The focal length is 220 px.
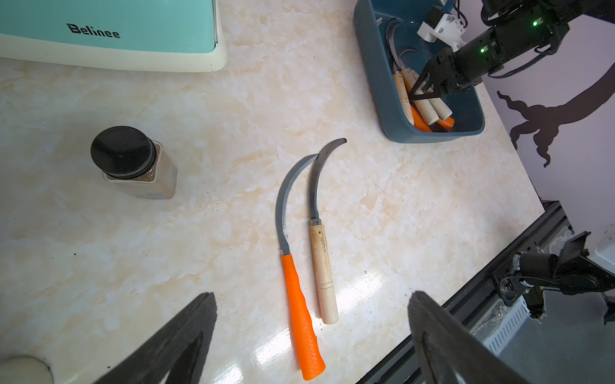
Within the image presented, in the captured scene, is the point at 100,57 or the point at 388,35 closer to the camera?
the point at 100,57

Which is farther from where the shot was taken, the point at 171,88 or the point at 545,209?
the point at 545,209

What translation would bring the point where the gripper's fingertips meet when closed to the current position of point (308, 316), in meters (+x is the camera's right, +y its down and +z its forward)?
(-0.002, 0.116, 0.192)

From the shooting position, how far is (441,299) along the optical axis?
0.39 meters

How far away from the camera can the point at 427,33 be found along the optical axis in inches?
15.74

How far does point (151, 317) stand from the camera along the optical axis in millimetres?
241

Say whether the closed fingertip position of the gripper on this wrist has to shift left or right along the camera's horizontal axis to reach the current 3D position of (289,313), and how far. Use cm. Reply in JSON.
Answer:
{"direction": "left", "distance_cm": 2.8}

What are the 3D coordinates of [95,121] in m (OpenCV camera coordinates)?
(-0.265, -0.073, 0.266)

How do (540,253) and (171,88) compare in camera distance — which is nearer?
(171,88)

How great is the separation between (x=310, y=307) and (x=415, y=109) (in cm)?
42.3

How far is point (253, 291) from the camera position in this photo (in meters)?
0.28

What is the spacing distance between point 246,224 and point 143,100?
21.0 cm

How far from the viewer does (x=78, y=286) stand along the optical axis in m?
0.23

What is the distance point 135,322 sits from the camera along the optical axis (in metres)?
0.24

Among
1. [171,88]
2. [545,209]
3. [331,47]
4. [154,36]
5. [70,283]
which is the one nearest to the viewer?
[70,283]

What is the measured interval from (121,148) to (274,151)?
19.2 centimetres

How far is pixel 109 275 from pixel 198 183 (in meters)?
0.13

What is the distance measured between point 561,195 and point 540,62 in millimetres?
369

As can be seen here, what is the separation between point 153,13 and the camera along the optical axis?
23.7 centimetres

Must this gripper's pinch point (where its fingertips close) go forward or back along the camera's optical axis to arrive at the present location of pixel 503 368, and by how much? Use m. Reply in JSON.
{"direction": "back", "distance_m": 0.038}

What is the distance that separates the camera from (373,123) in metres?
0.43

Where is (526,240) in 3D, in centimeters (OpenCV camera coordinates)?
(52.2, 12.8, 51.8)

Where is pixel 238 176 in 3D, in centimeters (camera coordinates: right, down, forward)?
(-10.3, -1.0, 31.3)

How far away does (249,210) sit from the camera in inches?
12.07

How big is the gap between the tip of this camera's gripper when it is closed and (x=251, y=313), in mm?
224

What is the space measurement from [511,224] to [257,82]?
25.75 inches

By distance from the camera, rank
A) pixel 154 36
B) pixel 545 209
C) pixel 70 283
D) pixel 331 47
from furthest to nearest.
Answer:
1. pixel 545 209
2. pixel 331 47
3. pixel 154 36
4. pixel 70 283
